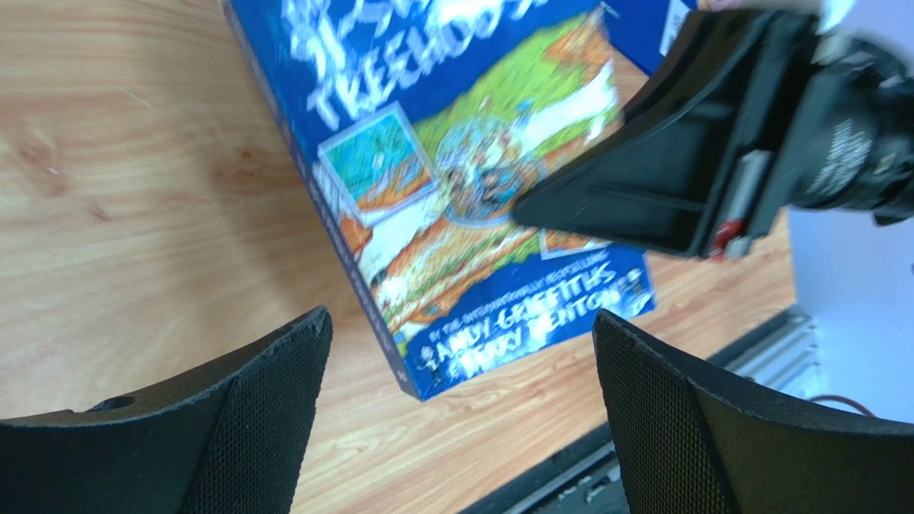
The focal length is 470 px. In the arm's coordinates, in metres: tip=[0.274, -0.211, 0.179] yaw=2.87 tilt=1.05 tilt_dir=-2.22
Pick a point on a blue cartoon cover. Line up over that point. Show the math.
Blue cartoon cover: at (439, 97)
Where the gripper would land: (315, 304)
Offset right in the picture: about 0.017 m
Offset up in the picture: about 0.094 m
Picture right, in the arm's axes = (cos(yaw), sin(yaw)) = (cos(2.87), sin(2.87)) = (-0.963, 0.268)
Picture up, in the arm's axes = (-sin(yaw), cos(yaw)) = (-0.268, -0.963)
Move = offset right * picture right + offset up * picture up = 0.017 * (-0.963, 0.268) + 0.094 * (-0.268, -0.963) = (-0.042, -0.086) m
New position = tip + move = (0.274, -0.211) + (-0.042, -0.086) = (0.232, -0.297) m
Length of the move = sqrt((-0.042)^2 + (-0.086)^2) = 0.096 m
Already lined up (within 0.02 m)? 0.096 >= 0.02, so no
